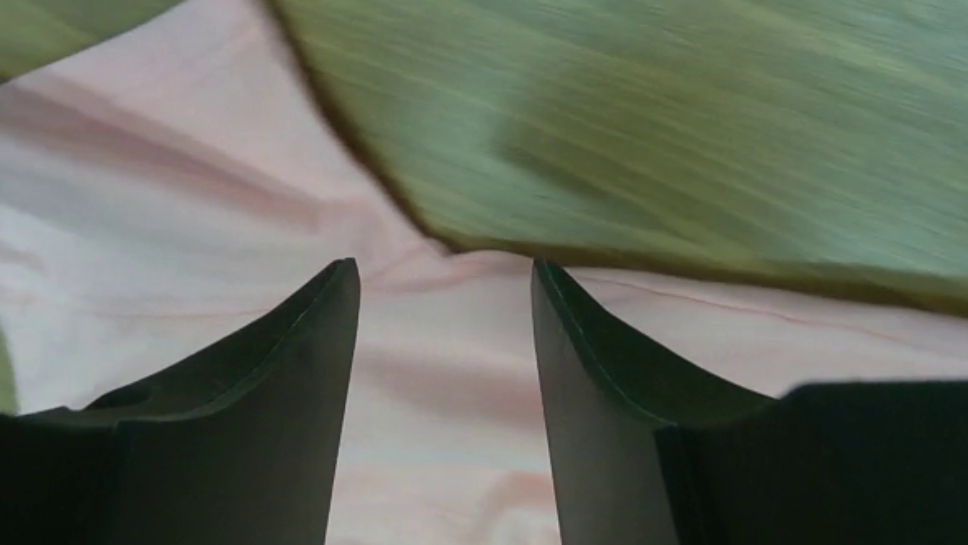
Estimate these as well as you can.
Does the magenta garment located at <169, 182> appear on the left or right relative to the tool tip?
left
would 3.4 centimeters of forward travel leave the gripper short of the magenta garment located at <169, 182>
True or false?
true
